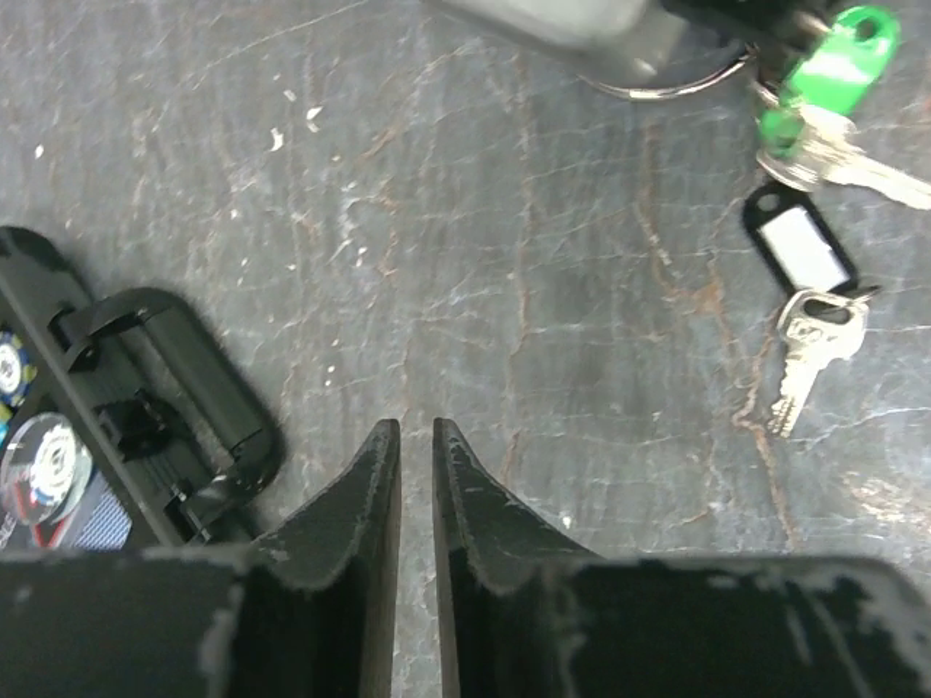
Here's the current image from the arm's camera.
### How far from the green key at (831,80) is the white label at (805,255)?
A. 0.055 metres
B. 0.035 metres
A

### What is the longest dimension of the white label at (805,255)?
A. 0.119 metres
B. 0.030 metres
C. 0.060 metres
B

